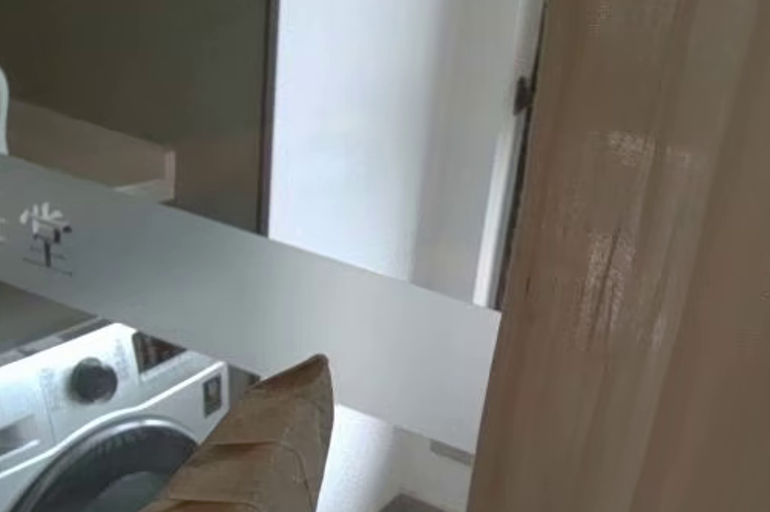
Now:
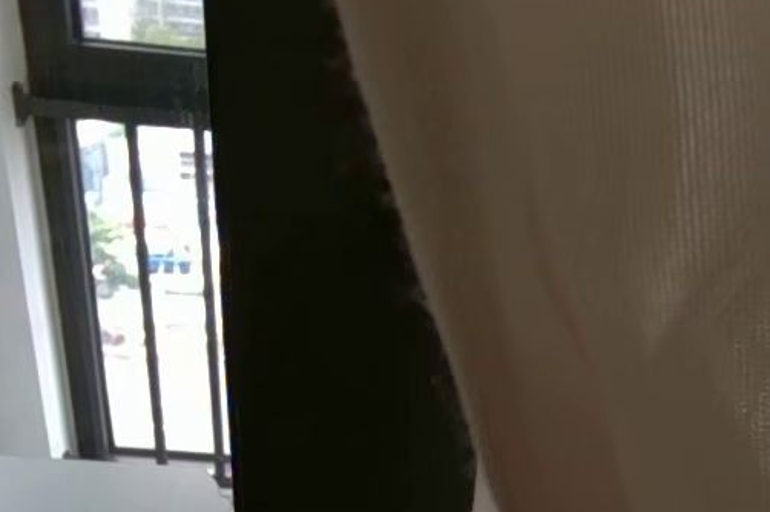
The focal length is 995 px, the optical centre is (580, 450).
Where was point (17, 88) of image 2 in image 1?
[522, 83]
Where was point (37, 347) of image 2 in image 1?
[475, 303]
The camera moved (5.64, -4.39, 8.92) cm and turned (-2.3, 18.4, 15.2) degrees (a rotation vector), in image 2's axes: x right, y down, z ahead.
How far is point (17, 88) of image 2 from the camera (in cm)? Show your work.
In image 1: (522, 83)
Lens distortion: too large to triangulate
Estimated depth ≈ 172.0 cm
